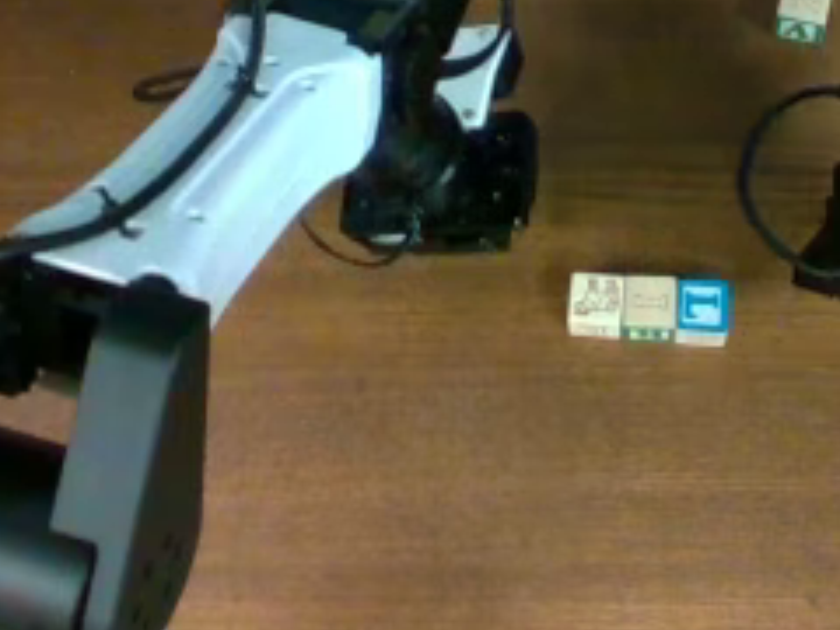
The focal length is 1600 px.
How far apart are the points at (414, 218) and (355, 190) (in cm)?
4.6
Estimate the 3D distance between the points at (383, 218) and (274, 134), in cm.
25.1
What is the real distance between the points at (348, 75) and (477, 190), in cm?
20.0
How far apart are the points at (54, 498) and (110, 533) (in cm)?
2.7
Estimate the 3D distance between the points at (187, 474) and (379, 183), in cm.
28.6
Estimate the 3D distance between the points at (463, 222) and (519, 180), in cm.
3.5
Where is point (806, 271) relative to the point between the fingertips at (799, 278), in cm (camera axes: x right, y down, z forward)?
0.2, -0.5, -1.3
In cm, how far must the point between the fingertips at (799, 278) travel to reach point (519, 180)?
18.9
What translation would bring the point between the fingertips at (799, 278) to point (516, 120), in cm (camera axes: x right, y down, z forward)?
-15.5, -8.8, -8.1
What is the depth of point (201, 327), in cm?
47.5
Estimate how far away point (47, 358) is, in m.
0.509
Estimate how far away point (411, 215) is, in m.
0.797
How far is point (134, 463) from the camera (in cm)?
46.5
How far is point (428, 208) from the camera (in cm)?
78.9
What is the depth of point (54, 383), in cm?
51.4
